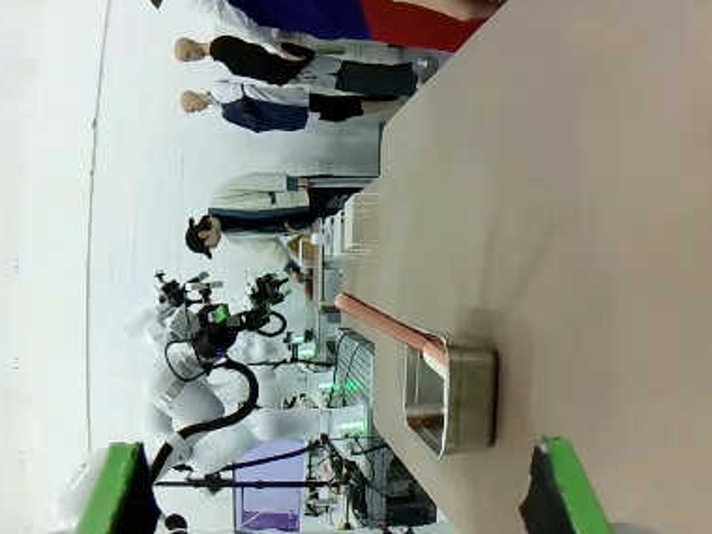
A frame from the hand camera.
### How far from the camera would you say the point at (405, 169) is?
About 43.8 inches.

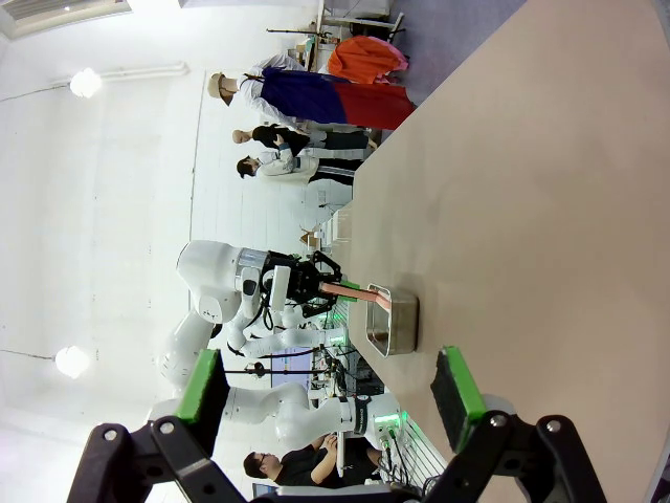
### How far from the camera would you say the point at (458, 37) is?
About 86.8 inches.

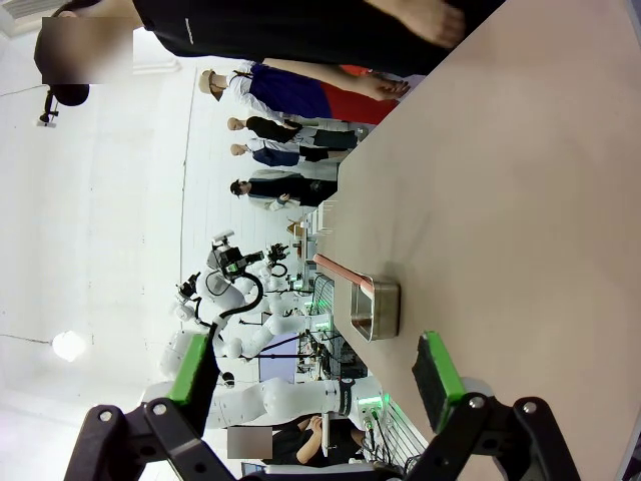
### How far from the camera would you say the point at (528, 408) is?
About 3.3 inches.

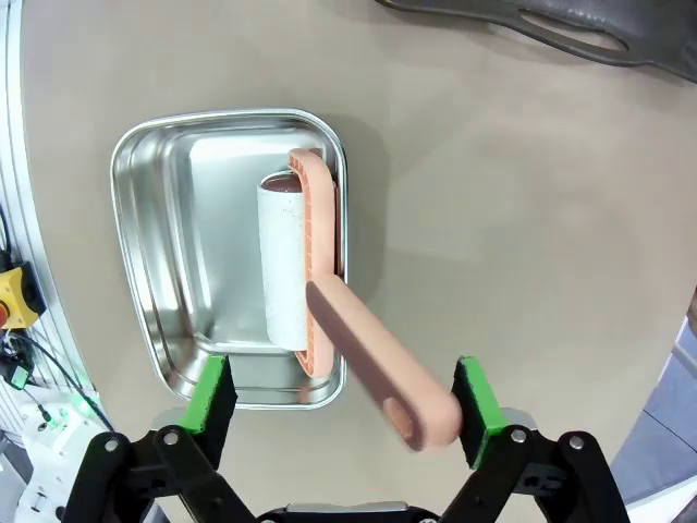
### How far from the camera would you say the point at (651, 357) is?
About 12.4 inches.

